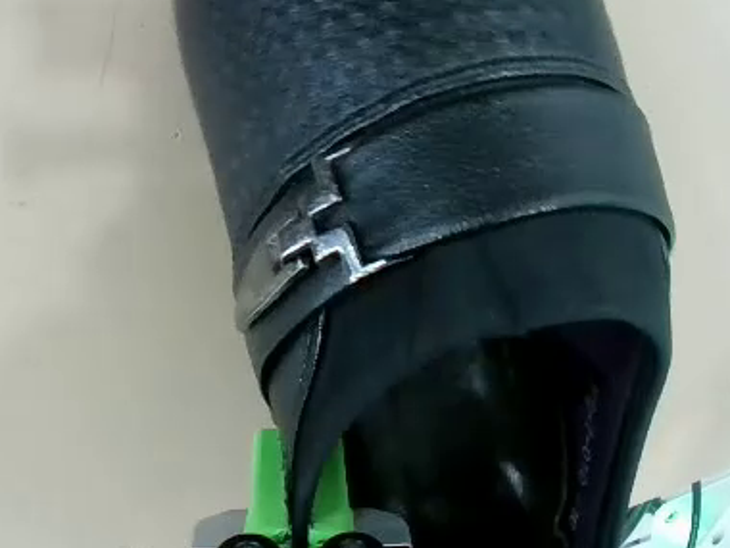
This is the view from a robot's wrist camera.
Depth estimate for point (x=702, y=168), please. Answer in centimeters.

20.6 centimeters.

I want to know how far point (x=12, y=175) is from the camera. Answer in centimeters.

16.8 centimeters.

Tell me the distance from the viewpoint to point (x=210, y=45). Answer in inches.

5.2 inches.

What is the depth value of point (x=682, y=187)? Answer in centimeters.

20.7 centimeters.

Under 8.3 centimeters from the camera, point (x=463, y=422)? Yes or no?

No.

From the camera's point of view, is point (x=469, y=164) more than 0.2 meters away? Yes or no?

No.

